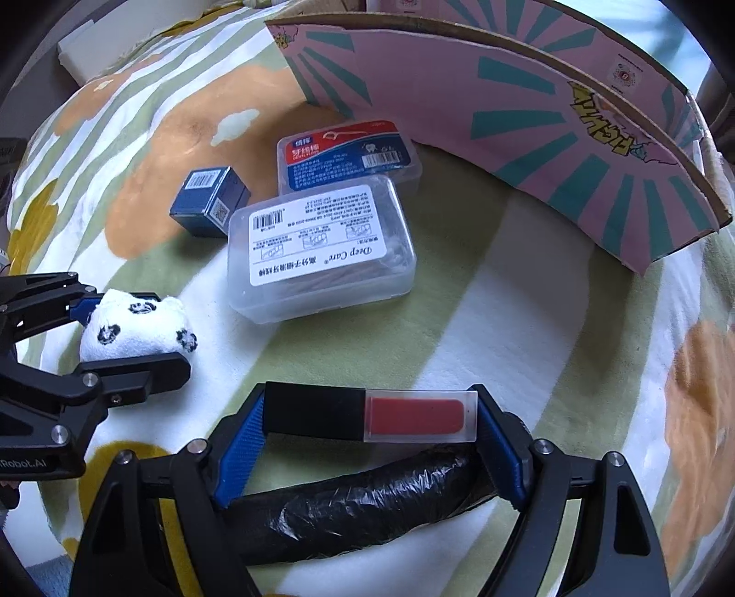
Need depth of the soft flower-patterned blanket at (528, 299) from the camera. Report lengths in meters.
The soft flower-patterned blanket at (528, 299) appears at a camera distance of 0.131 meters.
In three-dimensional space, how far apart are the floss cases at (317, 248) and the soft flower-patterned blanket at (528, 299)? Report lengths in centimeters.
The real-world distance between the floss cases at (317, 248) and the soft flower-patterned blanket at (528, 299) is approximately 10.9 centimeters.
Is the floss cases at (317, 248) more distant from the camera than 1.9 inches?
Yes.
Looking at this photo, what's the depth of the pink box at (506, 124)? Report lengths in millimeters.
The range from the camera to the pink box at (506, 124) is 112 millimeters.
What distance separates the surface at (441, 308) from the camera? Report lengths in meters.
The distance from the camera to the surface at (441, 308) is 0.133 meters.
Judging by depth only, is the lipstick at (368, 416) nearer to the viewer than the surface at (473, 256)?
Yes.
